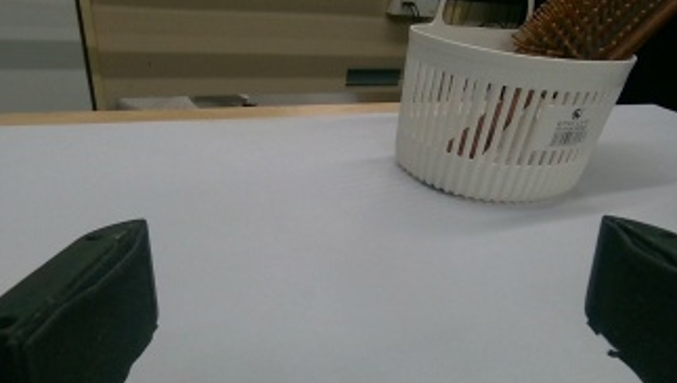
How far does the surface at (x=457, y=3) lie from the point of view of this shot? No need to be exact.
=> 1641 mm
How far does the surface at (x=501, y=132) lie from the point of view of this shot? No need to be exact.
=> 292 mm
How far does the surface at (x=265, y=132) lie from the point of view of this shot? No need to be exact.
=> 395 mm
